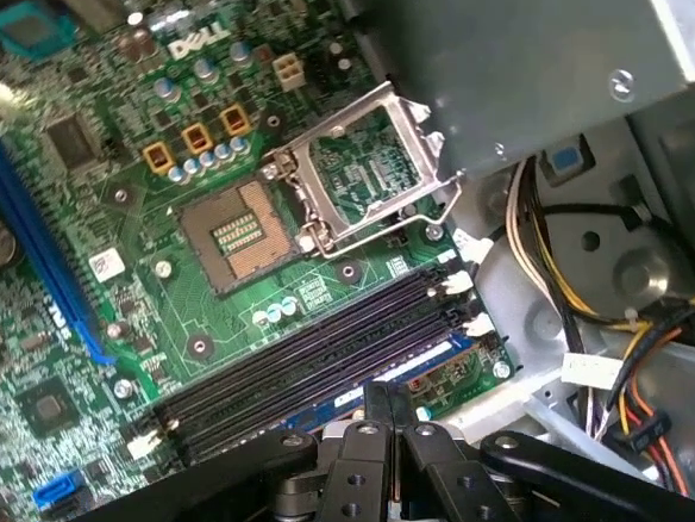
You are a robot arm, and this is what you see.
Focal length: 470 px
[request] How much depth separates the surface at (513, 41) from the green motherboard @ (127, 134)? A rough figure will do.
[reply] 0.09 meters farther.
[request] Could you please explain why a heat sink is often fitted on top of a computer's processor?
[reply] It draws heat away from the processor so that it doesn't overheat.
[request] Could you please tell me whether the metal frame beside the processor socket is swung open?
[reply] Yes, it is open.
[request] Camera distance of the socket @ (239, 228)? A rough figure will do.
[reply] Somewhere near 0.21 meters.
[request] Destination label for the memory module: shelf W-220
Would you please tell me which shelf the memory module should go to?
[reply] Shelf W-220
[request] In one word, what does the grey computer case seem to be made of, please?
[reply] Metal
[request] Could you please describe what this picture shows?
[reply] A black gripper is positioned over the inside of an opened computer, with a green circuit board, memory slots, an open processor socket and some bundled cables in view.
